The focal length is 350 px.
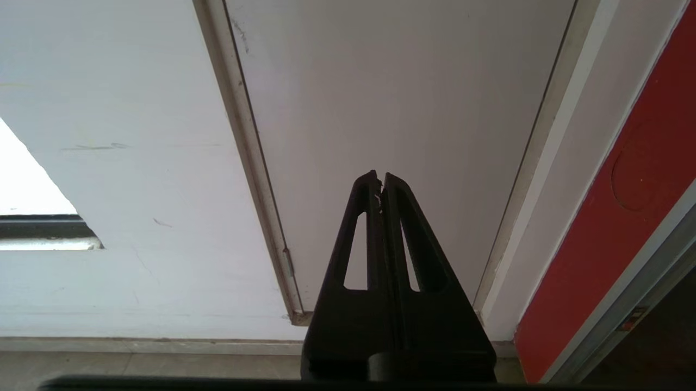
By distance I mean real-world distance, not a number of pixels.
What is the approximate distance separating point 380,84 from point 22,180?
1.24 m

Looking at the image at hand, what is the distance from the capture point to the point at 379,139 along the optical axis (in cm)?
92.9

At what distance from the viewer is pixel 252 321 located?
151.4 centimetres

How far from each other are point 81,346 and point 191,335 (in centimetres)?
60.9

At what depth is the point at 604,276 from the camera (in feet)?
3.04

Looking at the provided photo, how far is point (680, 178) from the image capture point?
0.69 meters

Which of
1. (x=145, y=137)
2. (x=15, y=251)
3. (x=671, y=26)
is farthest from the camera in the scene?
(x=15, y=251)

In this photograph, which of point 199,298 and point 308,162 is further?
point 199,298

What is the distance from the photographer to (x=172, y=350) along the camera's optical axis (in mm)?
1687

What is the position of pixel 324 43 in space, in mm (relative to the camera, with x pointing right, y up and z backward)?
(-55, 342, -769)

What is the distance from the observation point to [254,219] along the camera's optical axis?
3.591 feet

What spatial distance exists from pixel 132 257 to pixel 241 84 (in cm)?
82.5

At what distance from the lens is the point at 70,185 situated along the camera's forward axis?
3.495ft

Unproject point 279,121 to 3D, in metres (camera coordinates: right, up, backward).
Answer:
(-0.182, 0.201, -0.904)

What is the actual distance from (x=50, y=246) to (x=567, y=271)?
5.907 feet

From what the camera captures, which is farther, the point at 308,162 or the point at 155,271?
the point at 155,271

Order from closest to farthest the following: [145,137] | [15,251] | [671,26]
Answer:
[671,26] < [145,137] < [15,251]

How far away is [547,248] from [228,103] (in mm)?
1083

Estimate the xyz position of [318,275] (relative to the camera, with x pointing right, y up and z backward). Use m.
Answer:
(-0.119, -0.285, -1.344)

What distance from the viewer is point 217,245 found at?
118.6cm

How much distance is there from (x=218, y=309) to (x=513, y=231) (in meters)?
1.18

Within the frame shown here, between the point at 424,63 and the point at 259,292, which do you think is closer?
the point at 424,63

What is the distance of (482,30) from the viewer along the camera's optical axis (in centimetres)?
74.0
